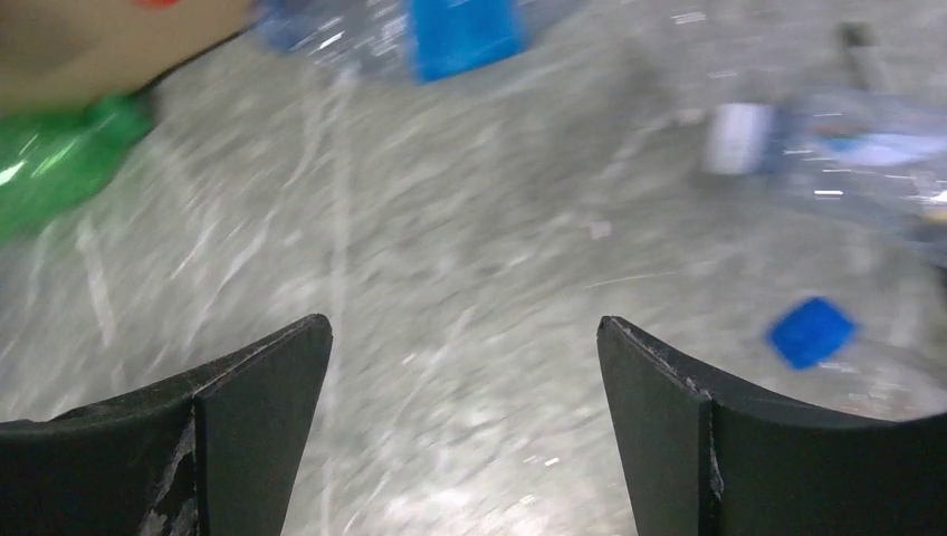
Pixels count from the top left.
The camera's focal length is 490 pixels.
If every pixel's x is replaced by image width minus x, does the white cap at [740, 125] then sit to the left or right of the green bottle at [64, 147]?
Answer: left
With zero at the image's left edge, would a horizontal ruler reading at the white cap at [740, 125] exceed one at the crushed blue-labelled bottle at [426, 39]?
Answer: yes
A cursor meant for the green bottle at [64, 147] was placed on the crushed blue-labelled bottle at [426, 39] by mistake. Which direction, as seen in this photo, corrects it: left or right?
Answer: left
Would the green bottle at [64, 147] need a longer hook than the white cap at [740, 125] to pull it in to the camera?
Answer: yes
